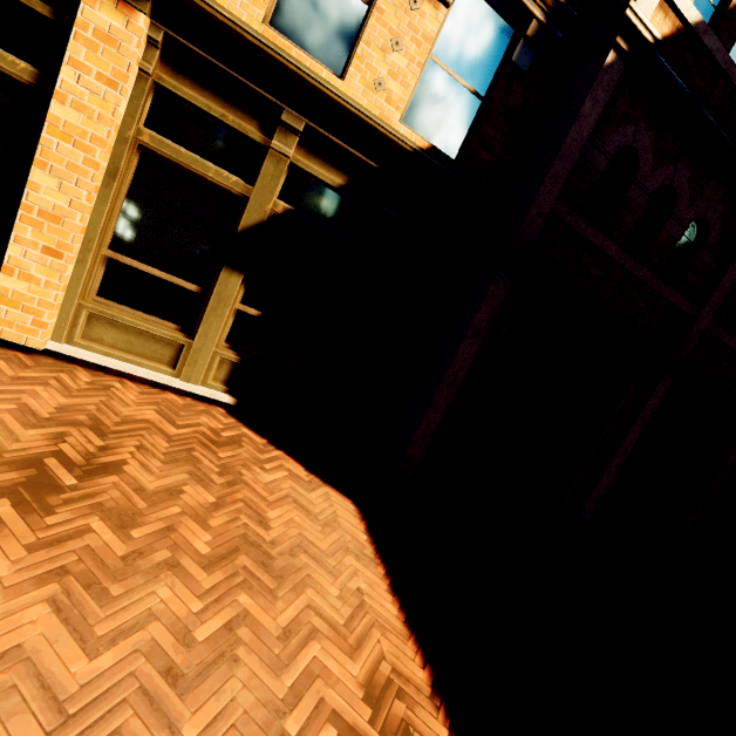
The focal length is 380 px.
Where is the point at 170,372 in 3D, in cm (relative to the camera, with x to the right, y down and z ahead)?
(-249, 5, 476)

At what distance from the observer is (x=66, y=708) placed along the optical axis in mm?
1624

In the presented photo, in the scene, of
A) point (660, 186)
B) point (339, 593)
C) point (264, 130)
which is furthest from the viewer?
point (660, 186)

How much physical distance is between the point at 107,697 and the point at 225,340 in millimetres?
3838

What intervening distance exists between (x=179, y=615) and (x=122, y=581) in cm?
40

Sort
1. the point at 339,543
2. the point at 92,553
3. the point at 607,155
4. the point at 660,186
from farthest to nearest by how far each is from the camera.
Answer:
the point at 660,186, the point at 607,155, the point at 339,543, the point at 92,553

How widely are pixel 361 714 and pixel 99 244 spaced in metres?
4.90

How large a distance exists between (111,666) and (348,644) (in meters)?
1.37

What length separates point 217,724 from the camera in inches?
70.9

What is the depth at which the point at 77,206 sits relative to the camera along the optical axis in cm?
383

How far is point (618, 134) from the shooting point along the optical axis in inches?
196

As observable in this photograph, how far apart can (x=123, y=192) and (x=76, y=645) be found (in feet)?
13.8

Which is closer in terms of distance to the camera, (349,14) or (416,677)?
(416,677)

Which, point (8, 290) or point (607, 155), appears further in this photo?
point (607, 155)

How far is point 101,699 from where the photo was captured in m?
1.70

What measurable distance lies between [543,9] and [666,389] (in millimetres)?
6080

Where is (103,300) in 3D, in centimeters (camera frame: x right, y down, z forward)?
(-312, -80, 445)

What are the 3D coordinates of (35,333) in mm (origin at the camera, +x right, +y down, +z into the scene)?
(-3562, -372, 4046)

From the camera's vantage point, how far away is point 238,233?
4482mm

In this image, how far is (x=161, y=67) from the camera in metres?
3.88

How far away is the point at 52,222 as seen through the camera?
381 cm

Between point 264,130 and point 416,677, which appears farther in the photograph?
point 264,130

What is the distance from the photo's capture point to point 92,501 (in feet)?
8.86
